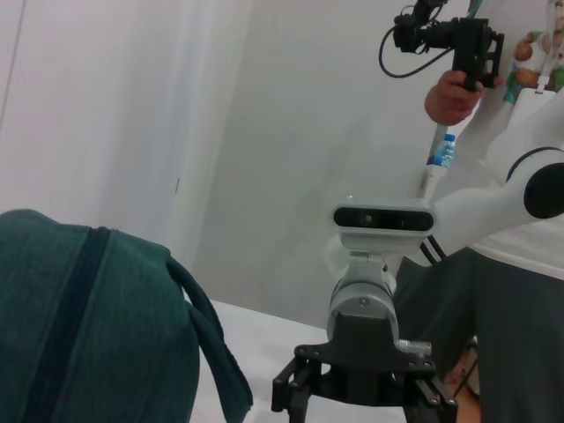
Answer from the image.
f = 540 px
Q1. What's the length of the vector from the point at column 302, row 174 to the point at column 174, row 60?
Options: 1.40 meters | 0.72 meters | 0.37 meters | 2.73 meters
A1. 0.72 meters

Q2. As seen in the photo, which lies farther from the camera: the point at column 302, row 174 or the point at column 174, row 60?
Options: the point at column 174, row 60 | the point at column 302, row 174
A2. the point at column 302, row 174

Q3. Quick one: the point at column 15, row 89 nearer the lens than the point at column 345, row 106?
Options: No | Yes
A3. Yes

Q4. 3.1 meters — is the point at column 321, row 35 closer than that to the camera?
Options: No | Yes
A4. Yes

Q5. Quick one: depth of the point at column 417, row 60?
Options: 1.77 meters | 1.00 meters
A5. 1.77 meters

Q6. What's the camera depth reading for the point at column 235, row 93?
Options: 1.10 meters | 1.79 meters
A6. 1.79 meters

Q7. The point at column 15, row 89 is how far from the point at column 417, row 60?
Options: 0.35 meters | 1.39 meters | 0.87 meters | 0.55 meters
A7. 1.39 meters

